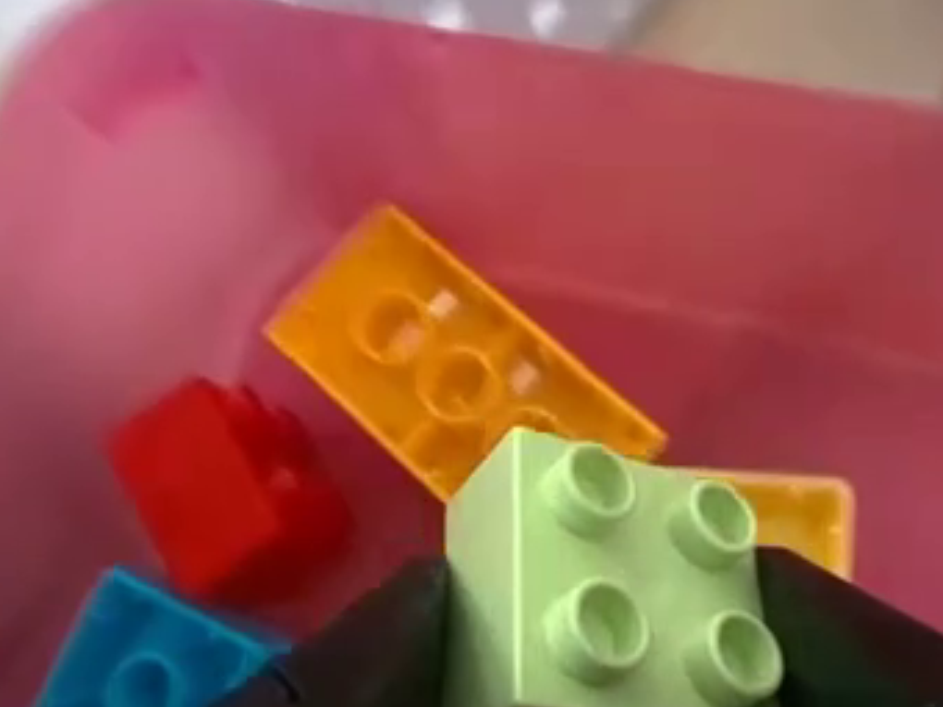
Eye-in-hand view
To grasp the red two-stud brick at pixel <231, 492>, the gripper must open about 3.0 cm.
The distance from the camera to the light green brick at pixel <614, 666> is 8.2 cm.
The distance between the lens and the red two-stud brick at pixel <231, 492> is 14.6 cm.
